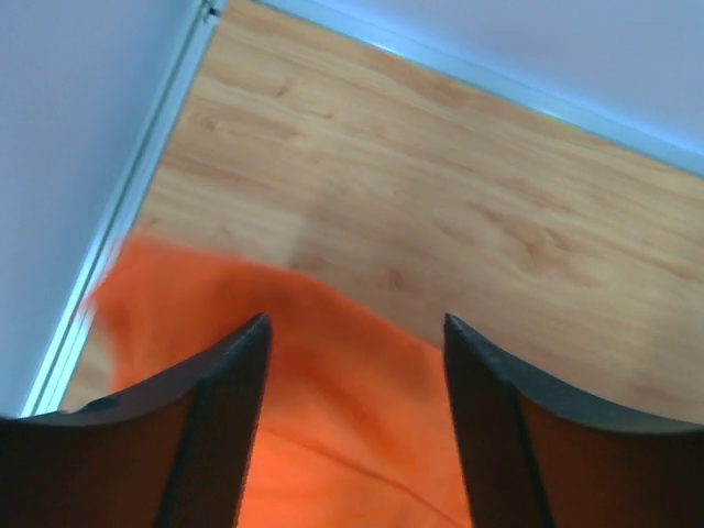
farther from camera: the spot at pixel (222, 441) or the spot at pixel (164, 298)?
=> The spot at pixel (164, 298) is more distant.
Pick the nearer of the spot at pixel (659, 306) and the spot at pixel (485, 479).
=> The spot at pixel (485, 479), it seems.
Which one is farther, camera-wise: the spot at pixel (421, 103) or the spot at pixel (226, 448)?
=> The spot at pixel (421, 103) is deeper.
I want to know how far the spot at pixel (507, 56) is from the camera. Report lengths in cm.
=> Roughly 47.0 centimetres.
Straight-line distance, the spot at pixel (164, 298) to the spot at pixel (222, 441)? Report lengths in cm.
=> They're about 39.4 centimetres apart.
